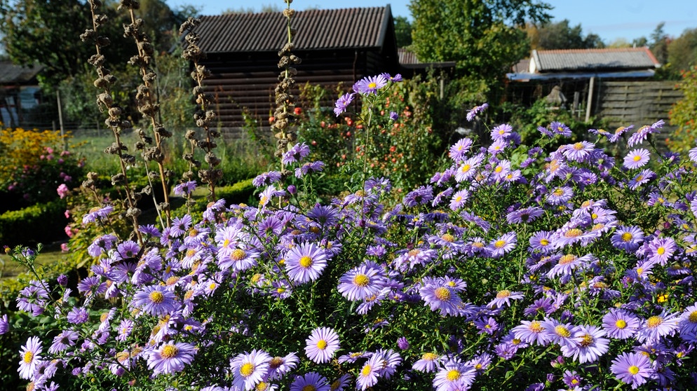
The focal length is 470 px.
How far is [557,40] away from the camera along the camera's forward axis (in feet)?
208

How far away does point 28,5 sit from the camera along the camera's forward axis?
22.2 meters

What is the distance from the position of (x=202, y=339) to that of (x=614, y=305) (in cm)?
132

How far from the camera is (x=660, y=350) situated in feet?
4.32

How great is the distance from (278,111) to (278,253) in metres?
1.40

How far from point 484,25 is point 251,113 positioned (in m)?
10.1

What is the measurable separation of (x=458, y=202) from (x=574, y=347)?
0.95 metres

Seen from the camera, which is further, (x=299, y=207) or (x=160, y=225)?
(x=160, y=225)

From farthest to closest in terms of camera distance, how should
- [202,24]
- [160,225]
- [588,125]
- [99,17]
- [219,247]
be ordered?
[202,24] > [588,125] > [160,225] > [99,17] > [219,247]

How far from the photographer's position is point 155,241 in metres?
2.29

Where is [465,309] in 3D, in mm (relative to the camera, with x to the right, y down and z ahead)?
(339, 331, 1371)

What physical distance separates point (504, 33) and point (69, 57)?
21.2 metres

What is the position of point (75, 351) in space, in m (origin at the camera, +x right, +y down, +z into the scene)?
(-0.93, 0.53, 1.60)

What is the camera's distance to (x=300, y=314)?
1619 mm

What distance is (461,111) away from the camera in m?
8.38

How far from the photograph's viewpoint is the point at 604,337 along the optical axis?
1.39m

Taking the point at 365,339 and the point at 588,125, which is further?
the point at 588,125

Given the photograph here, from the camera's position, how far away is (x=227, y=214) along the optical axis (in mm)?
2369

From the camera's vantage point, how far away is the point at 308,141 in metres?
5.95

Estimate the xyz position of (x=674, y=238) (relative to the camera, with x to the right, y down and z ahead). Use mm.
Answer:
(1301, 172, 1884)

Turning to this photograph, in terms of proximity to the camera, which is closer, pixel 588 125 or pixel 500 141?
pixel 500 141

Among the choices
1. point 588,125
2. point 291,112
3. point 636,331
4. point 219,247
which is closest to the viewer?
point 636,331

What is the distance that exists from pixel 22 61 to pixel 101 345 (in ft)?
91.1
